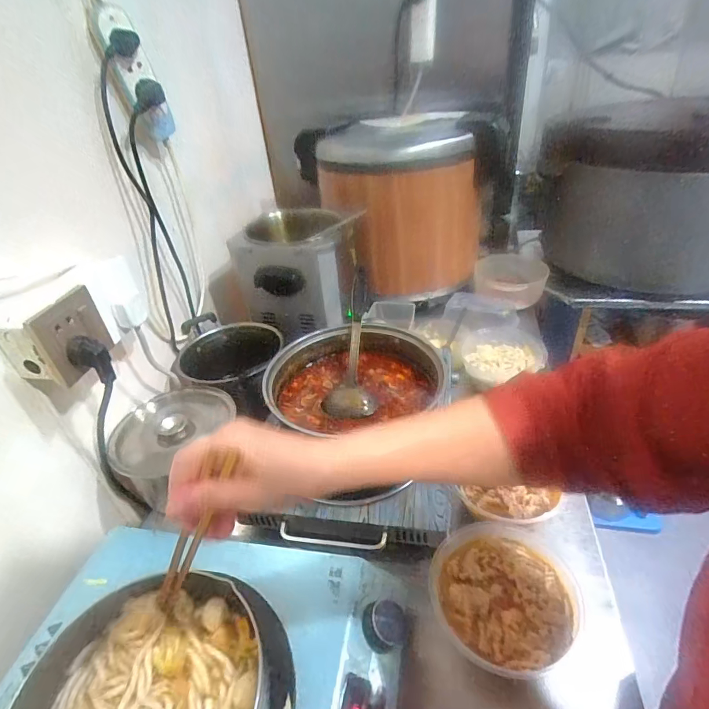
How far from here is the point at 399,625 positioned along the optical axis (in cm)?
42.2

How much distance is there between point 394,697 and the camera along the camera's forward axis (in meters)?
0.386

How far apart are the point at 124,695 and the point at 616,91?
2.149m

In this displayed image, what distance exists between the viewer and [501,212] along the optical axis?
1199mm

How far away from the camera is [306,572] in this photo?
0.454 m

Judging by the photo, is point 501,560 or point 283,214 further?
point 283,214

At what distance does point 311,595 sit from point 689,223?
0.983 meters

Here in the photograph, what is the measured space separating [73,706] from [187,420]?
1.121ft

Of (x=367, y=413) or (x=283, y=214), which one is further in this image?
(x=283, y=214)

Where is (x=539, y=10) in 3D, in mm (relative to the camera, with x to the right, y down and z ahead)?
(526, -978, 1222)

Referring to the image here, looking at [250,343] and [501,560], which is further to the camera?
[250,343]

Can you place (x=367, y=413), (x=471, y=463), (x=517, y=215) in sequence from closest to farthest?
(x=471, y=463), (x=367, y=413), (x=517, y=215)

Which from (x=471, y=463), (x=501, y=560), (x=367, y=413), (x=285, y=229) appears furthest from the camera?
(x=285, y=229)

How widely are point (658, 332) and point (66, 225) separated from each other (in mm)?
1238

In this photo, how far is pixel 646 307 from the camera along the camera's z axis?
0.905 metres

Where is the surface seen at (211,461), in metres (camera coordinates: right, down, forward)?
(-0.100, 0.075, 0.299)

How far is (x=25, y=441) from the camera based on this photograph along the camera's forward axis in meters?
0.490

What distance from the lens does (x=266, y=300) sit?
79.5cm

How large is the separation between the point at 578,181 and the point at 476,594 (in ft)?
3.887

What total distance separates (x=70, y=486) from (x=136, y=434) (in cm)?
9.5

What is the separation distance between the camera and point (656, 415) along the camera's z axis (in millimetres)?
311

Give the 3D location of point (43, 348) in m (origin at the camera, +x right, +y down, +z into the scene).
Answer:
(-0.327, -0.006, 0.451)

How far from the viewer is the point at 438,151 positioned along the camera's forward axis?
0.791 metres
